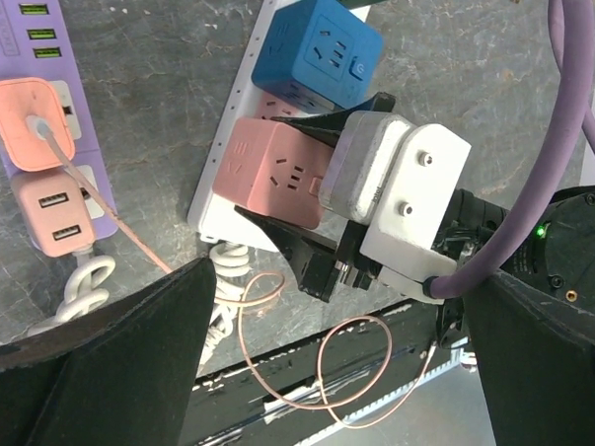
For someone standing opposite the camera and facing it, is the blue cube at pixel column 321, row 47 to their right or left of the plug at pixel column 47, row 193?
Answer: left
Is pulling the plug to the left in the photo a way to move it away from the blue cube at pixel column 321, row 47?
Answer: yes
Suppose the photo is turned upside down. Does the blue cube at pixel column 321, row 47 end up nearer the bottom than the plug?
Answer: yes
